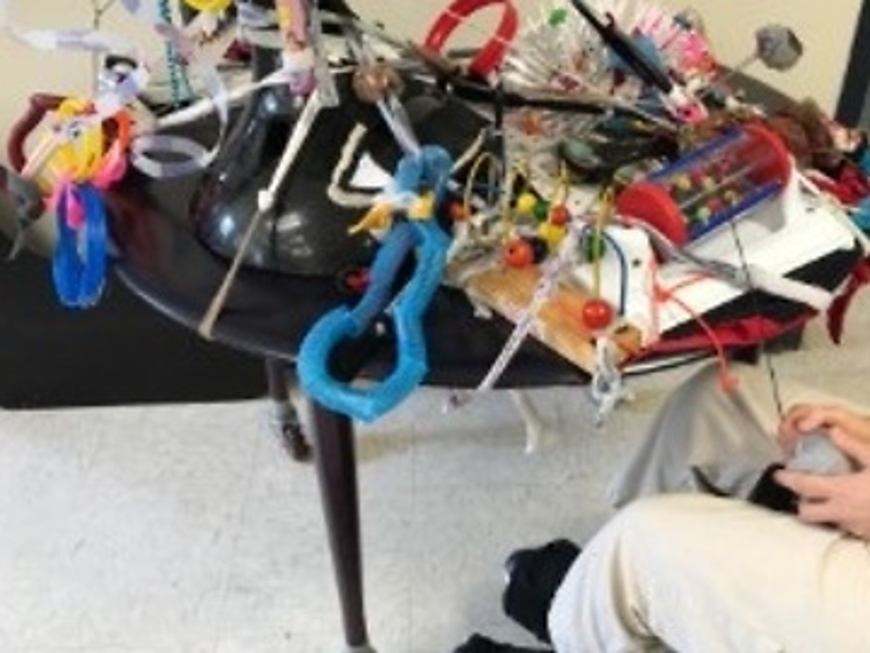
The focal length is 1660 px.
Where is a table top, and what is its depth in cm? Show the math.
Pixel: (303, 298)
Edge pixels: (114, 269), (803, 313)
Apparent size = √((803 - 114)² + (313 - 269)²) = 690 px
True size ≈ 86.0 cm
Distance from the camera = focal length · true size / apparent size = 1660 · 86.0 / 690 = 206.9 cm
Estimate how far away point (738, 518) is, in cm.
200.7
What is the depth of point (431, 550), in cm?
291.2
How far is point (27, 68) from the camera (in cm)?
306.2
